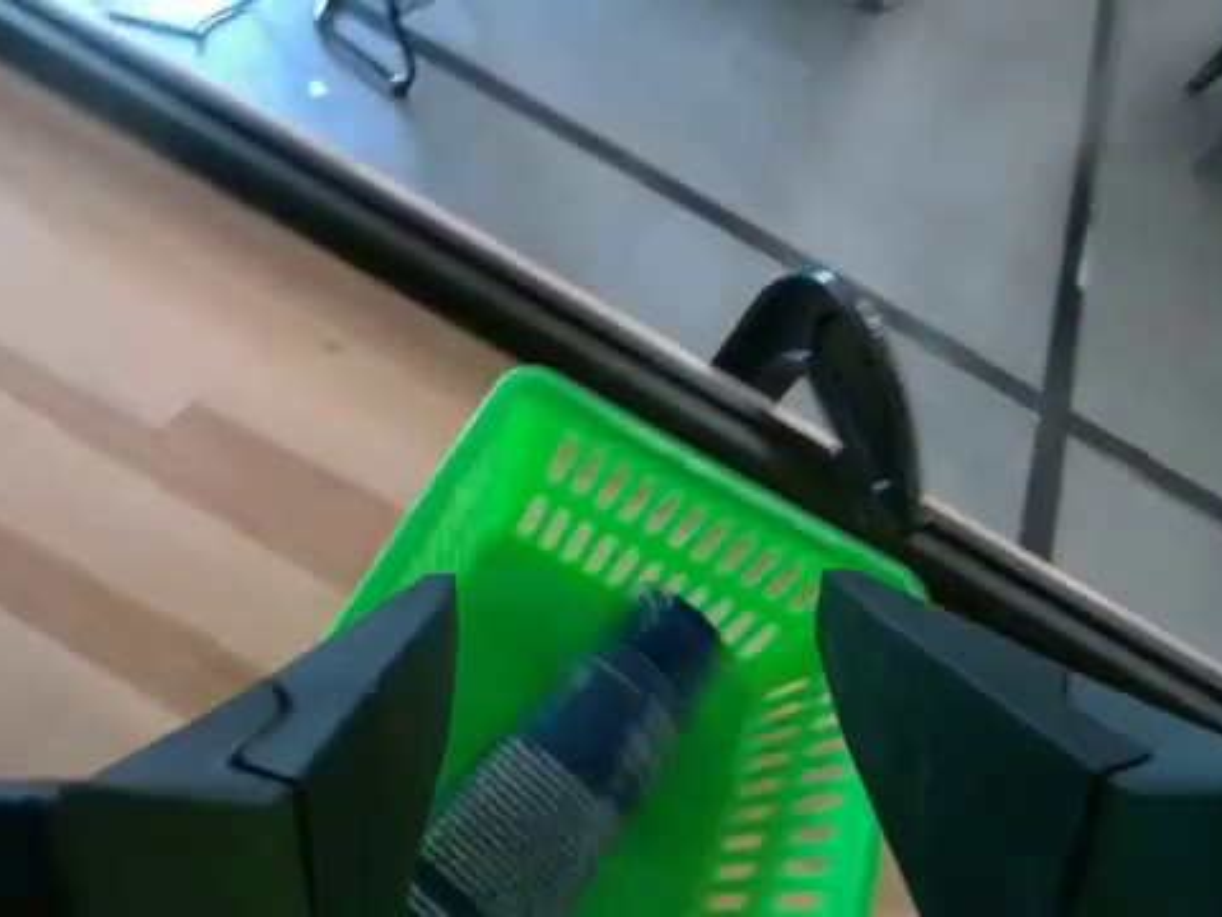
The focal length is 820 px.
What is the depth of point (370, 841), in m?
0.072
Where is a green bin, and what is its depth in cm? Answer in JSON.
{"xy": [619, 497], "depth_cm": 20.1}
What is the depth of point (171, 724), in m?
0.185
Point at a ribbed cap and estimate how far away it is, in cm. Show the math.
Pixel: (675, 638)
Endpoints: (637, 604), (709, 669)
Size in the image = √((709 − 637)² + (669 − 604)²) = 97 px
Physical size ≈ 2.3 cm
Depth = focal length × physical size / size in the image = 820 × 2.3 / 97 = 19.4 cm
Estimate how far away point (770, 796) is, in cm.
18.7
